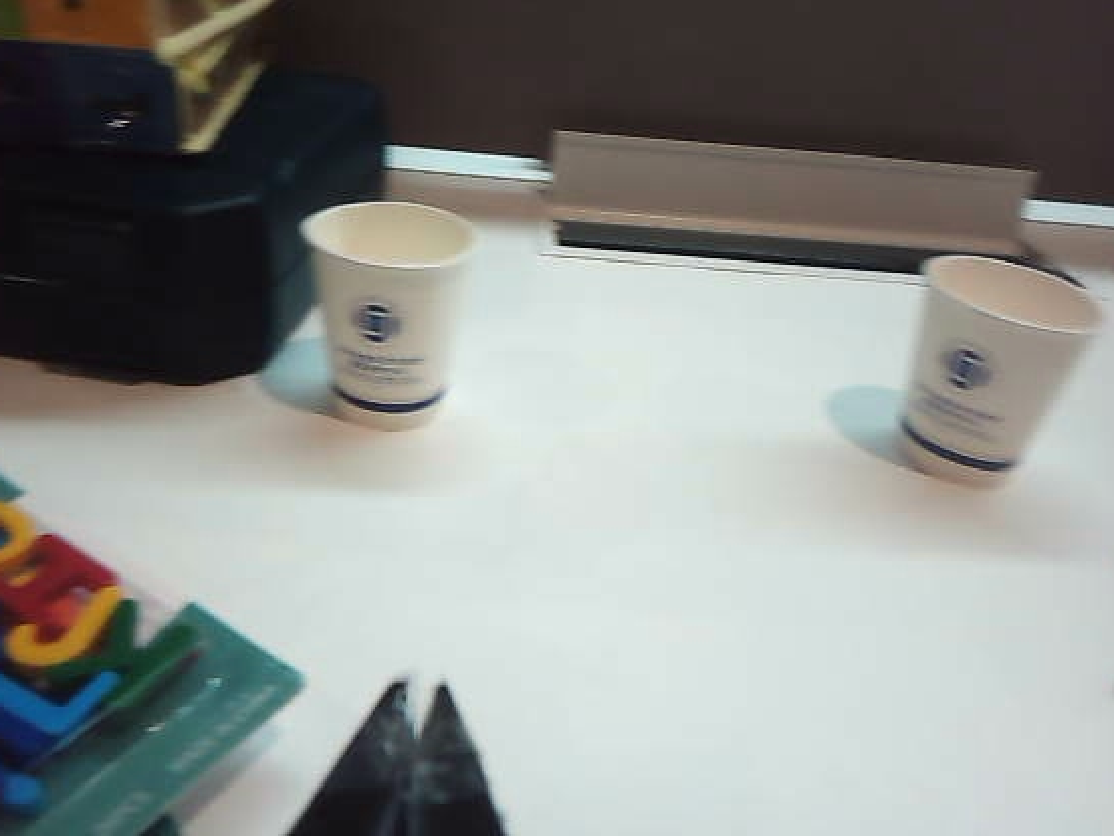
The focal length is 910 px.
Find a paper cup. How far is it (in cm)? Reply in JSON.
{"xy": [378, 320], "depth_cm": 37.9}
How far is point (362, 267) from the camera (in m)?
0.366
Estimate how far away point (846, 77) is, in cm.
69.6
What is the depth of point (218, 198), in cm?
40.0
